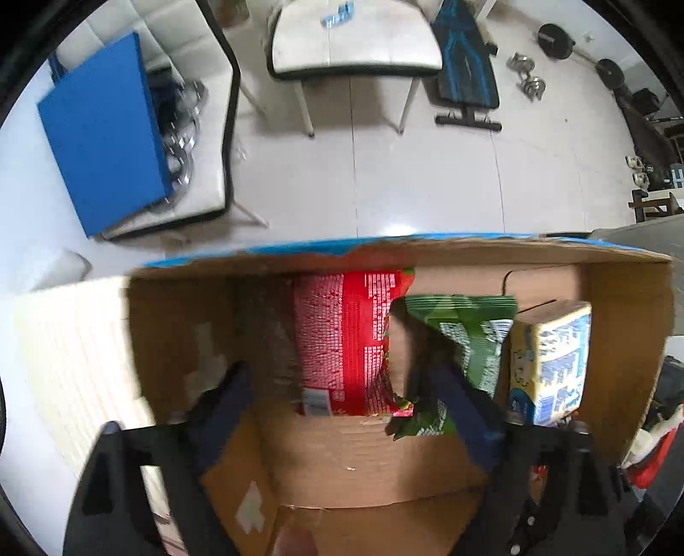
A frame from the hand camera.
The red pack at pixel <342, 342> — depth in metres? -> 0.128 meters
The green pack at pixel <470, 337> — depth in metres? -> 0.119 meters
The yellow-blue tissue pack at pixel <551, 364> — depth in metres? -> 0.123 meters
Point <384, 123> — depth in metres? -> 0.711 meters
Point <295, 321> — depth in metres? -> 0.135 meters
